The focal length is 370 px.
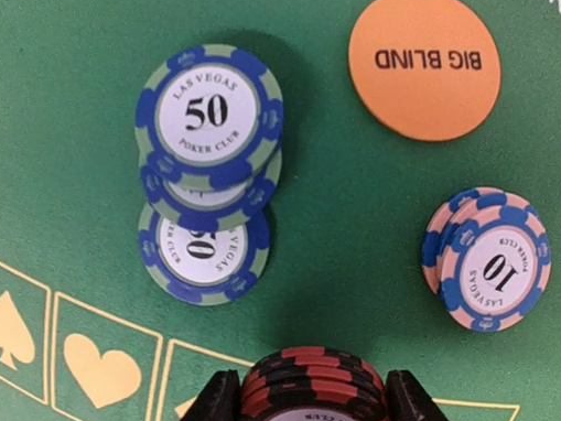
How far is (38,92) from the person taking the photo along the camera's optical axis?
0.354 ft

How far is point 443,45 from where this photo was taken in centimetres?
9.8

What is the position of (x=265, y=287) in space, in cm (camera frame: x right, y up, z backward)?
(-0.5, -2.3, -11.1)

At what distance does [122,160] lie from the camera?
0.11 metres

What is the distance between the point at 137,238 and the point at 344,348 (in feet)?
0.24

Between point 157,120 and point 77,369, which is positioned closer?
point 157,120

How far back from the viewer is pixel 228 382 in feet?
0.27

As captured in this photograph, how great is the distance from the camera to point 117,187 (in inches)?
4.32

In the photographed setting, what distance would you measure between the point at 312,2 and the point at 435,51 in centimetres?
4.0

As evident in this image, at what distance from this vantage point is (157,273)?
4.28 inches

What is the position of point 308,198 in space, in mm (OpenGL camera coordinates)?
(8, 3, -107)

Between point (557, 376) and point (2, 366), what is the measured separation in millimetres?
228

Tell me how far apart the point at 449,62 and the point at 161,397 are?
146mm

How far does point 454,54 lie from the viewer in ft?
0.32

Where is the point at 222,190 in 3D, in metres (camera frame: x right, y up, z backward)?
(-0.015, 0.005, -0.094)

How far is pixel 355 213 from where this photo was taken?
10.7cm

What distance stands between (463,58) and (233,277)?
0.10 meters

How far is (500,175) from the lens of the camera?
104 mm

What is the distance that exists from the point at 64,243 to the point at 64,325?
0.03 meters

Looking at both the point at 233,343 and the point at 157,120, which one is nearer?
the point at 157,120
